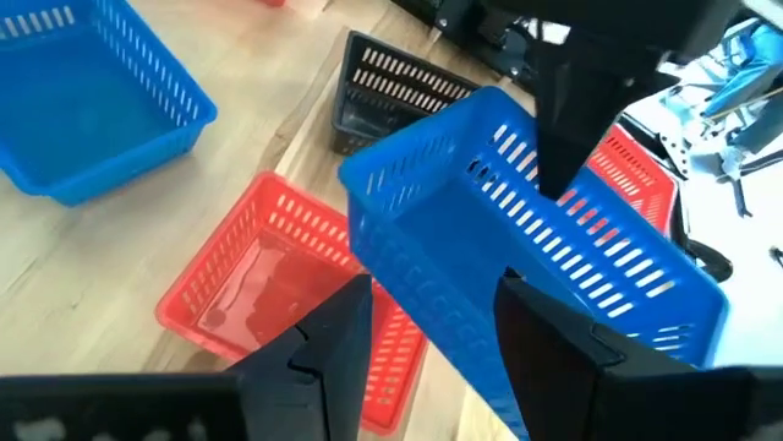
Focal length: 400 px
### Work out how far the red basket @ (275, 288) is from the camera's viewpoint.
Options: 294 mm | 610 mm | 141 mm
294 mm

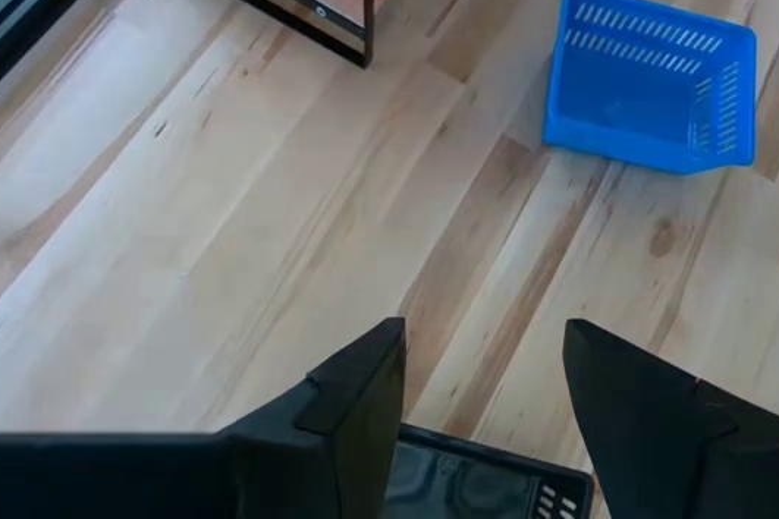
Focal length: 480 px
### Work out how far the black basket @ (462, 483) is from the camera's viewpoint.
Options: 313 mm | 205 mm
313 mm

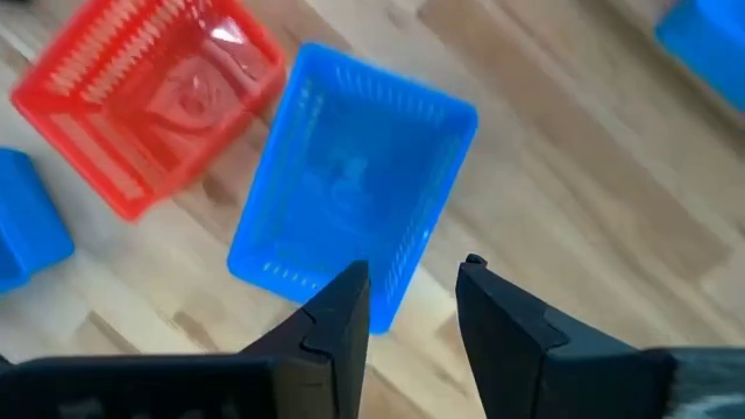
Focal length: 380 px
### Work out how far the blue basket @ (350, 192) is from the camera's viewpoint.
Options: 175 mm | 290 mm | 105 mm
290 mm

